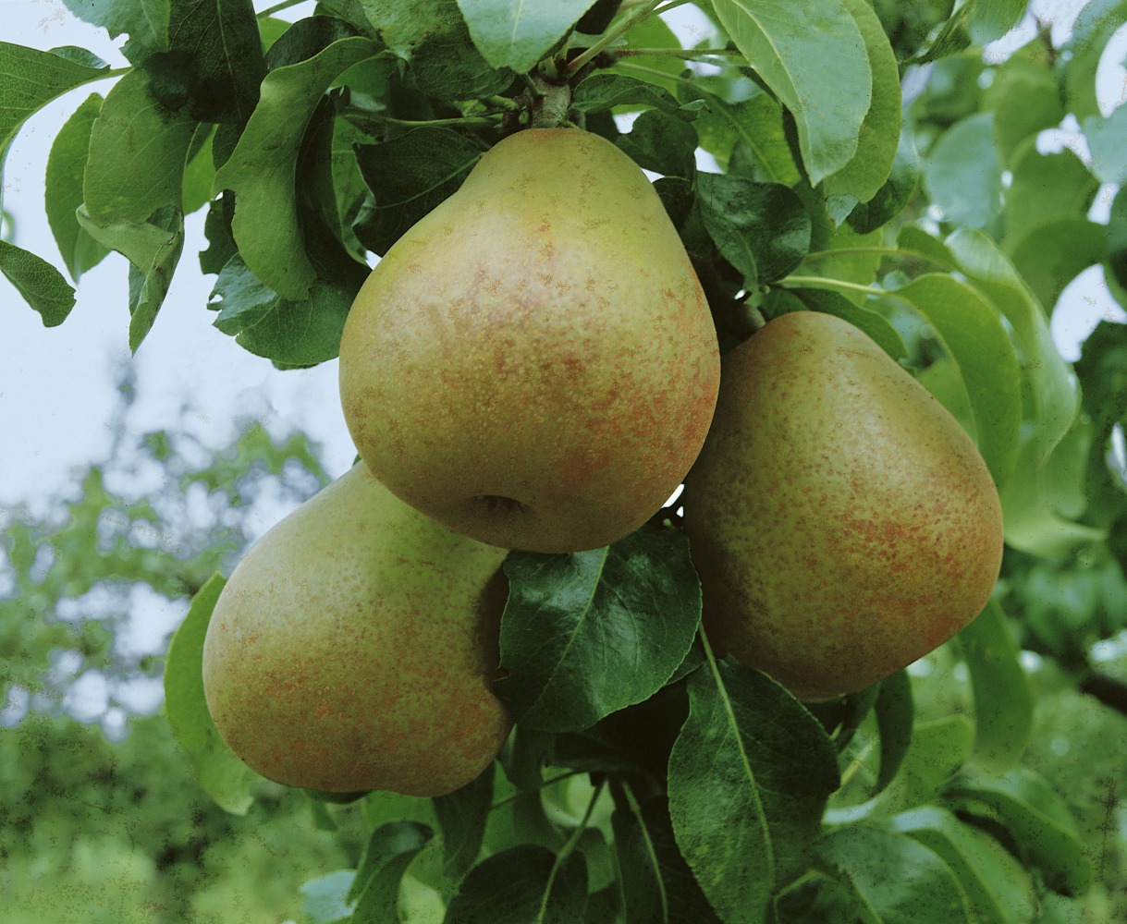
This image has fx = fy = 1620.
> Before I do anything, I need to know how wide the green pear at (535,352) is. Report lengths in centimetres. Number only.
7.9
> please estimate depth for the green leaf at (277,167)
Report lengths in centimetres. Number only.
37.0
